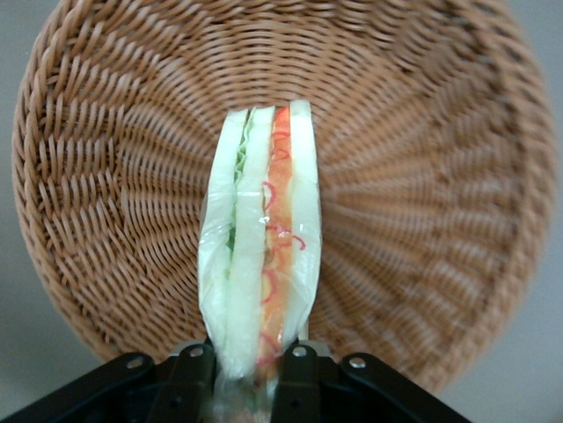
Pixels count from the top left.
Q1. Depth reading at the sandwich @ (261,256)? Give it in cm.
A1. 13.9 centimeters

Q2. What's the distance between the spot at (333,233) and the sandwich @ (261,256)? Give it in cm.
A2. 9.7 centimeters

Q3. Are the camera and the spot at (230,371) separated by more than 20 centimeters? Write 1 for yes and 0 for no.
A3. 0

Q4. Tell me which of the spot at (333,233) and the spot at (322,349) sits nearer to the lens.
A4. The spot at (322,349)

